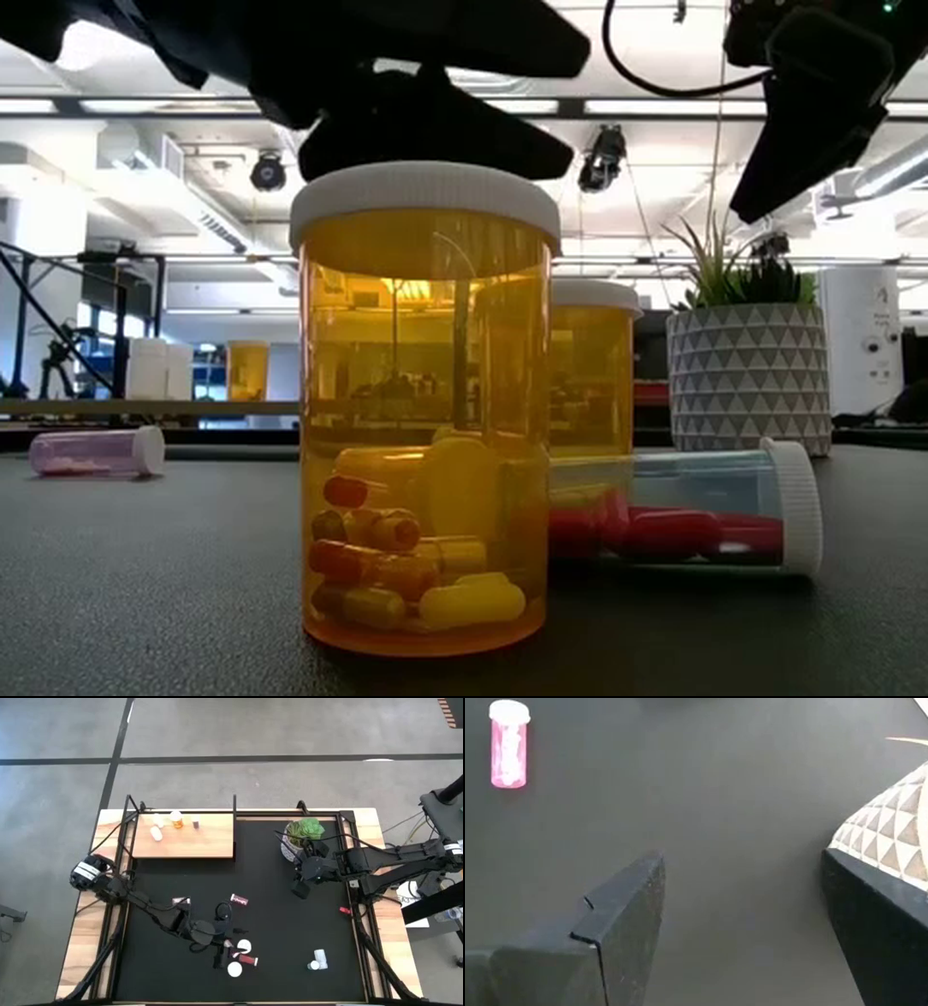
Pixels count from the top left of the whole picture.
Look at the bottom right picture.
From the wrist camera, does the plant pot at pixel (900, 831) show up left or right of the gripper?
Right for the plant pot at pixel (900, 831).
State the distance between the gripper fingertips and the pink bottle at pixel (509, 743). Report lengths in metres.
roughly 0.241 metres
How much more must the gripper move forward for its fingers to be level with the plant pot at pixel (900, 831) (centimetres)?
7.4 centimetres from the fingertips.
